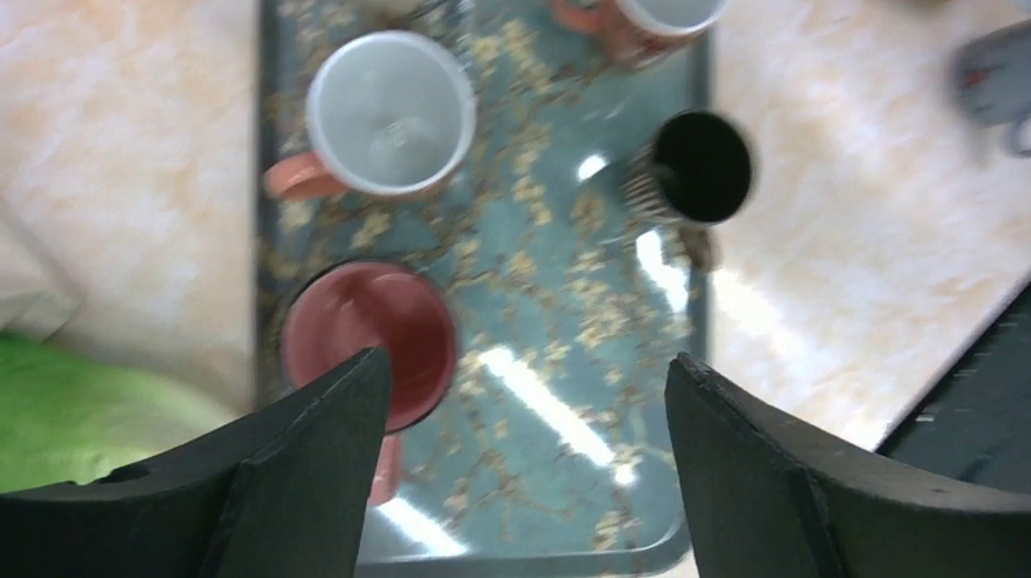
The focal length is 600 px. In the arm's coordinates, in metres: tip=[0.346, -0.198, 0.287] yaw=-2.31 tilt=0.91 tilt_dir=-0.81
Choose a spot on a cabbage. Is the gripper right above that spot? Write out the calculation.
Cabbage: pixel (44, 418)
Spot straight below the gripper: (484, 334)
Offset right in the picture: about -0.228 m
Offset up in the picture: about -0.040 m
Picture right, in the arm's axes = (cos(yaw), sin(yaw)) = (cos(-2.31), sin(-2.31)) = (-0.674, -0.739)
Picture up, in the arm's axes = (-sin(yaw), cos(yaw)) = (0.739, -0.674)
Move = offset right * picture right + offset up * picture up = -0.228 * (-0.674, -0.739) + (-0.040) * (0.739, -0.674) = (0.124, 0.195) m
New position = tip + move = (0.346, -0.198) + (0.124, 0.195) = (0.470, -0.003) m
Length of the move = sqrt(0.124^2 + 0.195^2) = 0.231 m
Lined up (within 0.02 m)? 0.231 >= 0.02, so no
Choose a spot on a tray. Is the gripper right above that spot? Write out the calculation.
Tray: pixel (539, 497)
Spot straight below the gripper: (484, 334)
Offset right in the picture: about 0.040 m
Offset up in the picture: about -0.115 m
Picture right, in the arm's axes = (cos(yaw), sin(yaw)) = (cos(-2.31), sin(-2.31)) = (-0.674, -0.739)
Picture up, in the arm's axes = (-sin(yaw), cos(yaw)) = (0.739, -0.674)
Move = offset right * picture right + offset up * picture up = 0.040 * (-0.674, -0.739) + (-0.115) * (0.739, -0.674) = (-0.112, 0.048) m
New position = tip + move = (0.346, -0.198) + (-0.112, 0.048) = (0.234, -0.150) m
Length of the move = sqrt((-0.112)^2 + 0.048^2) = 0.122 m
Lined up (within 0.02 m)? 0.122 >= 0.02, so no
